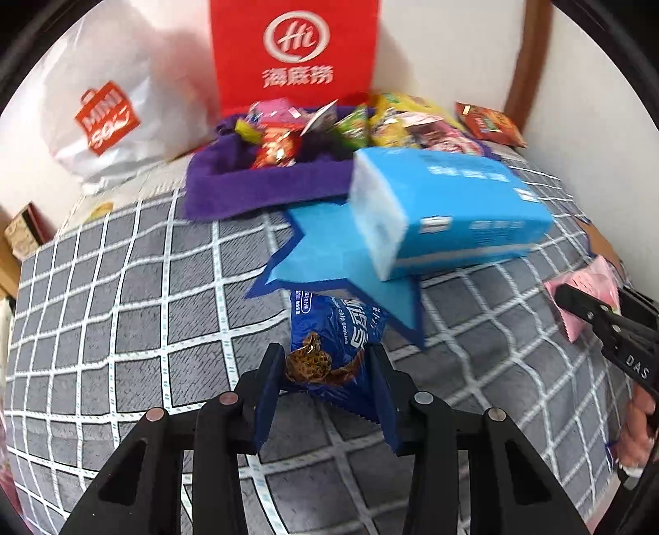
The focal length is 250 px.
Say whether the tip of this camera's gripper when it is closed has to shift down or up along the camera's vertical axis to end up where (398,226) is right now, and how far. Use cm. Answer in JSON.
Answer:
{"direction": "up", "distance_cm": 6.6}

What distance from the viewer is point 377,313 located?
0.411ft

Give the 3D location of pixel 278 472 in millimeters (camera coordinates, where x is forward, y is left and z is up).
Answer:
(91, 21, -85)

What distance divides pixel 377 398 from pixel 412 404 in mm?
22

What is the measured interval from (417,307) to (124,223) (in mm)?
269

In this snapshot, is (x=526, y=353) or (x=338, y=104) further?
(x=338, y=104)

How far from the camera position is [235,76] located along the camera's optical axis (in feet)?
0.788

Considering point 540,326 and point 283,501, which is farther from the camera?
point 540,326

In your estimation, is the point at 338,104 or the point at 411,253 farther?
the point at 338,104

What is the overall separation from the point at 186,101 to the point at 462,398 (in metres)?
0.431

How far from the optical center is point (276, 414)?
0.364 ft

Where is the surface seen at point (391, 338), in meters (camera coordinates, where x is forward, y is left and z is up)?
(0.139, -0.038, -0.030)

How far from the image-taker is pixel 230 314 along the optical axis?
0.144 m

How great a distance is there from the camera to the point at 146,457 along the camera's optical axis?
4.4cm

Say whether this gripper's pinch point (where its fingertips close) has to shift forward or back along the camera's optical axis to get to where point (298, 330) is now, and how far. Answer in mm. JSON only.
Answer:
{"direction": "back", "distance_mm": 22}

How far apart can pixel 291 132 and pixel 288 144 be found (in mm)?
13

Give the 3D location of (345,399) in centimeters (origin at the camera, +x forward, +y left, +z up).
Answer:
(10.0, -0.9, -4.8)

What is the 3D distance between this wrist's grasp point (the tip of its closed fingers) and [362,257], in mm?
74

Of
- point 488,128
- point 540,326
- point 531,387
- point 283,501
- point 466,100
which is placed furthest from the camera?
point 466,100

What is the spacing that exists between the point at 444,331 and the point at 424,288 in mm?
33

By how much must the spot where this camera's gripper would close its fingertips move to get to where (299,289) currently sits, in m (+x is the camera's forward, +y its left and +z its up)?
(0.024, 0.015, 0.032)

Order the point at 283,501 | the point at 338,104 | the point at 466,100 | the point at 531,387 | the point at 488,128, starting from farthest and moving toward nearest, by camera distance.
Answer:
the point at 466,100
the point at 488,128
the point at 338,104
the point at 531,387
the point at 283,501

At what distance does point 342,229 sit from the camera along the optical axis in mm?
188

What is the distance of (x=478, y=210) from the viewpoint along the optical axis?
12.7cm

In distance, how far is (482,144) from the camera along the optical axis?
0.257 m

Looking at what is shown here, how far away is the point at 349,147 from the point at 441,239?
0.467 feet

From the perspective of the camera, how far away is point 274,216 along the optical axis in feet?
0.635
